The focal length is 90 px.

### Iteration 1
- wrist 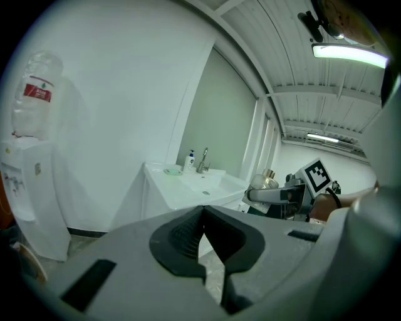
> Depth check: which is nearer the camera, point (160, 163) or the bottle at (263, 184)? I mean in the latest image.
bottle at (263, 184)

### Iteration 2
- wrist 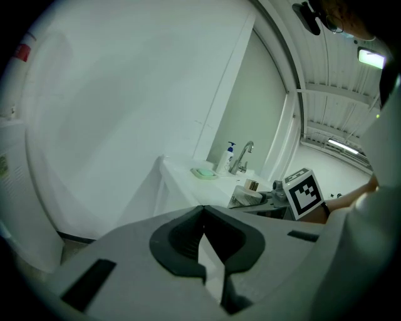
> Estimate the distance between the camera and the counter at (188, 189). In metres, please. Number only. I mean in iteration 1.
0.553
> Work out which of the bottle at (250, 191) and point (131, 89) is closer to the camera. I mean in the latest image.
bottle at (250, 191)
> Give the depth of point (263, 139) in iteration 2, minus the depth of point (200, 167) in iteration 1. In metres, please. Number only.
0.315
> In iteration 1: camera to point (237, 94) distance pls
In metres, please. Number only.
1.416
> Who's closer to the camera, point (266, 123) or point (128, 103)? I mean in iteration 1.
point (128, 103)
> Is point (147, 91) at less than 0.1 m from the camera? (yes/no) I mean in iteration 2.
no
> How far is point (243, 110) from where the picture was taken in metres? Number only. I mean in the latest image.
0.790
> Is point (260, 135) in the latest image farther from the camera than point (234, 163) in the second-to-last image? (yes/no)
no
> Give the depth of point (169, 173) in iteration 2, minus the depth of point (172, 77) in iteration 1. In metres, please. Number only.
-0.309
